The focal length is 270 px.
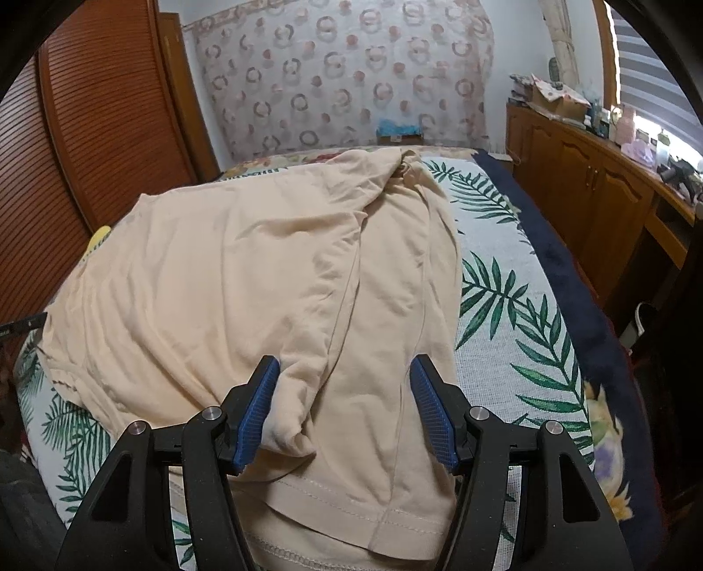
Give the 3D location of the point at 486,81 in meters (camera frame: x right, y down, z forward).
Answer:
(1.041, -1.531, 1.335)

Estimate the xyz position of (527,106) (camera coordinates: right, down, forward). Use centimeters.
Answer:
(122.0, -122.7, 118.6)

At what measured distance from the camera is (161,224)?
275mm

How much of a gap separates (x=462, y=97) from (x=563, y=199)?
3.466 ft

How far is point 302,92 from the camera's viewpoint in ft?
5.37

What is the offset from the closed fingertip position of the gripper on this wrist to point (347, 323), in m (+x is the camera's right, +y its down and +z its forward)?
(0.000, -0.020, 0.008)

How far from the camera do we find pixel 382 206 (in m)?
0.21

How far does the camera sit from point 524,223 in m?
0.64

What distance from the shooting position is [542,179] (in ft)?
4.03

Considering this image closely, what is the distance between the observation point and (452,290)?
14.4 centimetres

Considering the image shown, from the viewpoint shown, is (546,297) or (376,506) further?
(546,297)

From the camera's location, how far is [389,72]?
4.795 feet

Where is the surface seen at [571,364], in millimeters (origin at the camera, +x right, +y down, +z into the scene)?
(114, 37, 97)

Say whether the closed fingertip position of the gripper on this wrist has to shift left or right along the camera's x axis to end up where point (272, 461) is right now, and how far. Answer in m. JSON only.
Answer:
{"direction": "left", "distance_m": 0.030}

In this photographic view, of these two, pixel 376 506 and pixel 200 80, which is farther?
pixel 200 80

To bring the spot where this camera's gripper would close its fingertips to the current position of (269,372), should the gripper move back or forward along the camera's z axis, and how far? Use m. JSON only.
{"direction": "back", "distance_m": 0.025}

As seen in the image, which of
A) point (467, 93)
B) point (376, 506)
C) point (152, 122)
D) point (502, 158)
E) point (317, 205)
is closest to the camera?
point (376, 506)

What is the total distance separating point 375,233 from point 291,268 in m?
0.06

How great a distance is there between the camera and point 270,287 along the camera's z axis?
0.16m

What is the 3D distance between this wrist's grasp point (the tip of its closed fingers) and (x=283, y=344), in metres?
0.03

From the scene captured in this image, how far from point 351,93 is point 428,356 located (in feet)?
6.94

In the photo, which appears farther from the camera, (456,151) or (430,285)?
(456,151)

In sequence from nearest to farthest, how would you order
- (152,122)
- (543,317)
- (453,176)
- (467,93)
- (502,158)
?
(543,317) → (453,176) → (152,122) → (467,93) → (502,158)

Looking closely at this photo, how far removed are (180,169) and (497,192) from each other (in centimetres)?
146.0

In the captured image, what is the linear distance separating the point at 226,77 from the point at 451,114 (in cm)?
179.9

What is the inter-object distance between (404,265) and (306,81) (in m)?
2.12

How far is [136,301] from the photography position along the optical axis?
17.3 centimetres
